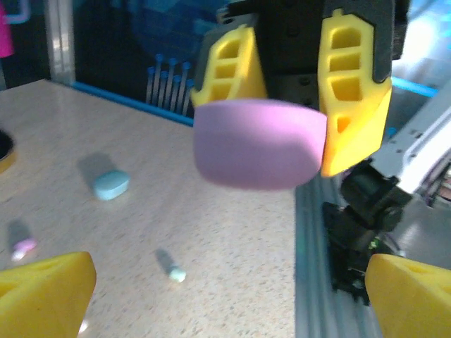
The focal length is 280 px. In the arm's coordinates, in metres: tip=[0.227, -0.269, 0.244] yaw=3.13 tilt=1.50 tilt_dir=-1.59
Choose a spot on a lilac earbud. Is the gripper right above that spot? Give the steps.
Lilac earbud: pixel (25, 245)
Spot straight below the gripper: below the image
Gap right in the image ≈ -0.197 m
Gap up in the image ≈ 0.159 m
Image right, in the arm's axes = (cos(yaw), sin(yaw)) = (cos(3.13), sin(3.13)) = (-1.000, 0.012)
Image up, in the arm's axes = (-sin(yaw), cos(yaw)) = (-0.012, -1.000)
Move = gap right × image right + gap up × image up = -0.197 × (-1.000, 0.012) + 0.159 × (-0.012, -1.000) = (0.195, -0.161) m
Goal = tip + move = (0.227, -0.269) + (0.195, -0.161) = (0.422, -0.430) m
Length of the move = √(0.195² + (-0.161)²) = 0.253 m
Lined up (within 0.02 m)? 0.253 ≥ 0.02, so no
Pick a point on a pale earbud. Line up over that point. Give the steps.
Pale earbud: pixel (173, 270)
Spot straight below the gripper: below the image
Gap right in the image ≈ -0.021 m
Gap up in the image ≈ 0.162 m
Image right, in the arm's axes = (cos(yaw), sin(yaw)) = (cos(3.13), sin(3.13)) = (-1.000, 0.012)
Image up, in the arm's axes = (-sin(yaw), cos(yaw)) = (-0.012, -1.000)
Move = gap right × image right + gap up × image up = -0.021 × (-1.000, 0.012) + 0.162 × (-0.012, -1.000) = (0.019, -0.162) m
Goal = tip + move = (0.227, -0.269) + (0.019, -0.162) = (0.246, -0.431) m
Length of the move = √(0.019² + (-0.162)²) = 0.163 m
Lined up to begin with (within 0.02 m)? 0.163 ≥ 0.02, so no
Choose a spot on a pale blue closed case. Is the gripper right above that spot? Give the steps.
Pale blue closed case: pixel (111, 184)
Spot straight below the gripper: below the image
Gap right in the image ≈ -0.141 m
Gap up in the image ≈ 0.282 m
Image right, in the arm's axes = (cos(yaw), sin(yaw)) = (cos(3.13), sin(3.13)) = (-1.000, 0.012)
Image up, in the arm's axes = (-sin(yaw), cos(yaw)) = (-0.012, -1.000)
Move = gap right × image right + gap up × image up = -0.141 × (-1.000, 0.012) + 0.282 × (-0.012, -1.000) = (0.138, -0.284) m
Goal = tip + move = (0.227, -0.269) + (0.138, -0.284) = (0.365, -0.553) m
Length of the move = √(0.138² + (-0.284)²) = 0.316 m
Lined up (within 0.02 m)? 0.316 ≥ 0.02, so no
